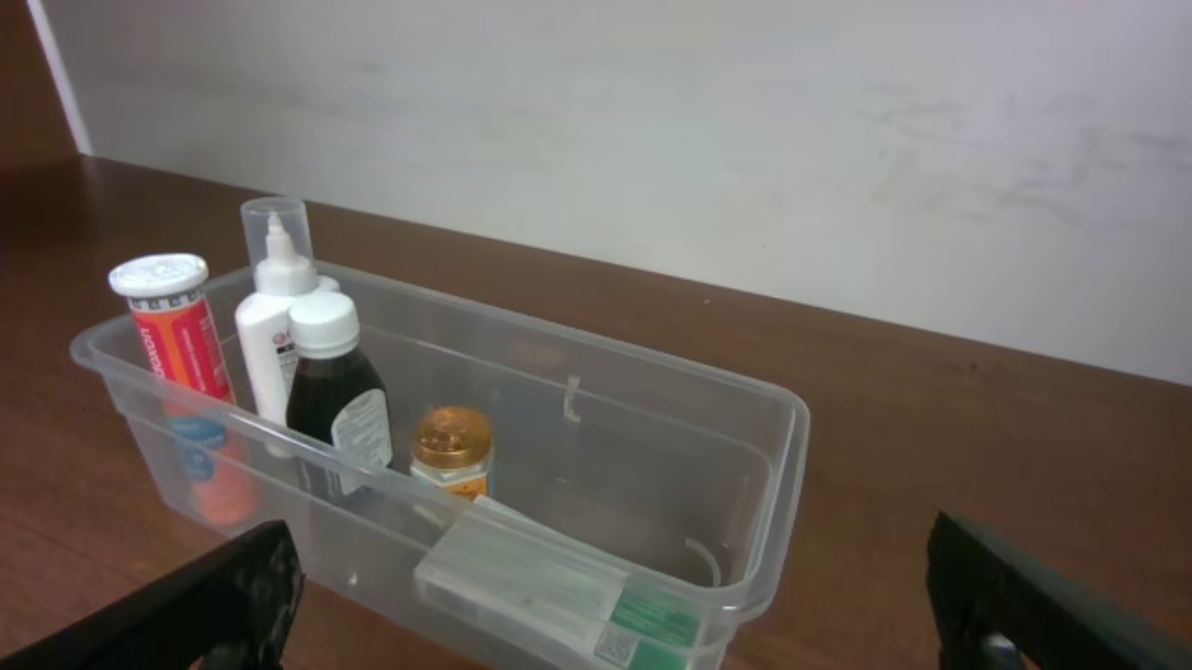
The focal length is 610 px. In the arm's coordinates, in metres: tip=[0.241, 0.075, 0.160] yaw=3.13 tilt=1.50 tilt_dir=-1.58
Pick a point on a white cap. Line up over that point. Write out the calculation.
White cap: pixel (159, 276)
Where the gripper would land: below the image
Error right in the image ≈ -0.181 m
Error up in the image ≈ 0.163 m
Image right, in the arm's axes = (cos(yaw), sin(yaw)) = (cos(3.13), sin(3.13)) = (-1.000, 0.012)
Image up, in the arm's axes = (-sin(yaw), cos(yaw)) = (-0.012, -1.000)
Move = error right · image right + error up · image up = -0.181 · (-1.000, 0.012) + 0.163 · (-0.012, -1.000) = (0.179, -0.165) m
New position = tip + move = (0.241, 0.075) + (0.179, -0.165) = (0.420, -0.090) m
Distance to move = √(0.179² + (-0.165)²) = 0.243 m
Lined up before the move (within 0.02 m)? 0.243 ≥ 0.02, so no
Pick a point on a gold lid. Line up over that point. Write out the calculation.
Gold lid: pixel (451, 447)
Where the gripper would land: below the image
Error right in the image ≈ -0.065 m
Error up in the image ≈ 0.177 m
Image right, in the arm's axes = (cos(yaw), sin(yaw)) = (cos(3.13), sin(3.13)) = (-1.000, 0.012)
Image up, in the arm's axes = (-sin(yaw), cos(yaw)) = (-0.012, -1.000)
Move = error right · image right + error up · image up = -0.065 · (-1.000, 0.012) + 0.177 · (-0.012, -1.000) = (0.063, -0.178) m
New position = tip + move = (0.241, 0.075) + (0.063, -0.178) = (0.304, -0.103) m
Distance to move = √(0.063² + (-0.178)²) = 0.189 m
Lined up before the move (within 0.02 m)? 0.189 ≥ 0.02, so no
